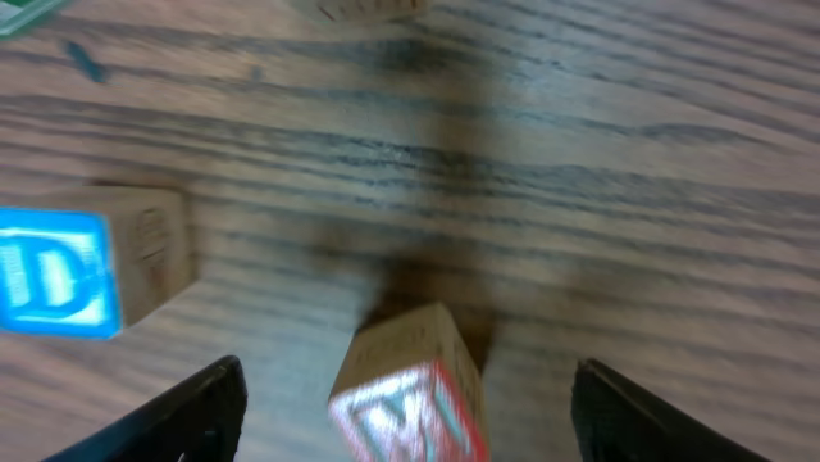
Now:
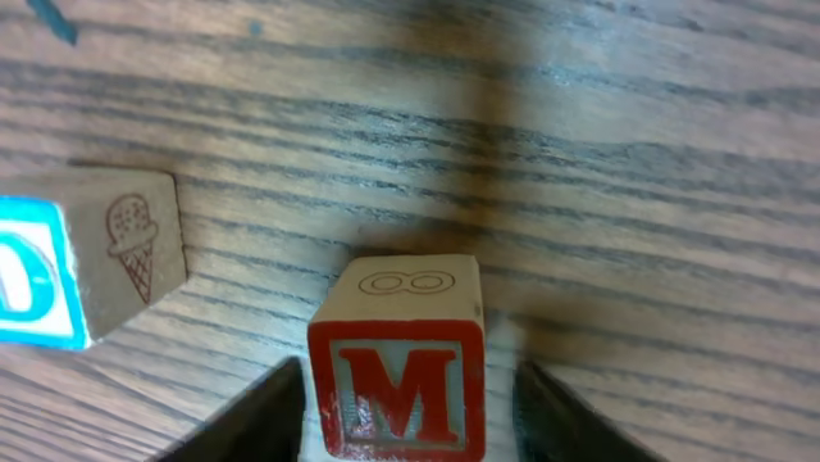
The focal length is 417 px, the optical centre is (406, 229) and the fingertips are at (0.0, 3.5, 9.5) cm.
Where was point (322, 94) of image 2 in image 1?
[311, 126]
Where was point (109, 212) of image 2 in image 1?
[135, 224]
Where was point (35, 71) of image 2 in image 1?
[67, 106]
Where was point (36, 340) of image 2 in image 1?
[70, 331]
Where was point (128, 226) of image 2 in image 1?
[148, 236]
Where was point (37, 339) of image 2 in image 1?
[72, 330]
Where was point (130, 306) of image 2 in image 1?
[148, 304]
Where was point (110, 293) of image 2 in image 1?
[134, 292]
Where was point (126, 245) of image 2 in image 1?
[146, 252]
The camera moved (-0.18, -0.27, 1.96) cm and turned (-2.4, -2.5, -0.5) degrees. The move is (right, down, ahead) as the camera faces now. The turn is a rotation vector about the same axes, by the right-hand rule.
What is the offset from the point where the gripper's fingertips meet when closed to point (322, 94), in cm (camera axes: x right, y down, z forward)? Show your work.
Match in image 1: (311, 126)
Lens distortion: small
With the camera's turn undone = (311, 126) rotated by (2.4, 2.5, 0.5) degrees = (330, 108)
Parallax in y = 108 - 94 = 14 px
Pixels from centre = 108 - 229 = -121 px
Depth = (focal length × move down - pixels from centre × move ahead) / parallax = (417 × (-0.27) - (-121) × 1.96) / 14 = (-112.59 - (-237.16)) / 14 = 124.57 / 14 = 8.9 cm
Right of the camera = (x - centre x) × depth / focal length = (322 - 406) × 8.9 / 417 = -1.8 cm
Down from the camera = (y - centre y) × depth / focal length = (94 - 229) × 8.9 / 417 = -2.9 cm
Offset = (right, down, depth) - fingertips = (-1.8, -2.9, 8.9) - (0.0, 3.5, 9.5) = (-1.8, -6.4, -0.6) cm
Is that point where the fingertips would close? no
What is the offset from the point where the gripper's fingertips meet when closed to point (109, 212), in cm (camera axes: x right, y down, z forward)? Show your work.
Match in image 1: (135, 224)
Lens distortion: small
With the camera's turn undone = (135, 224) rotated by (2.4, 2.5, 0.5) degrees = (160, 205)
Parallax in x = 160 - 109 = 51 px
Pixels from centre = 160 - 406 = -246 px
Depth = (focal length × move right - pixels from centre × move ahead) / parallax = (417 × (-0.18) - (-246) × 1.96) / 51 = (-75.06 - (-482.16)) / 51 = 407.1 / 51 = 8.0 cm
Right of the camera = (x - centre x) × depth / focal length = (109 - 406) × 8.0 / 417 = -5.7 cm
Down from the camera = (y - centre y) × depth / focal length = (212 - 229) × 8.0 / 417 = -0.3 cm
Offset = (right, down, depth) - fingertips = (-5.7, -0.3, 8.0) - (0.0, 3.5, 9.5) = (-5.7, -3.8, -1.5) cm
Is that point where the fingertips would close? no
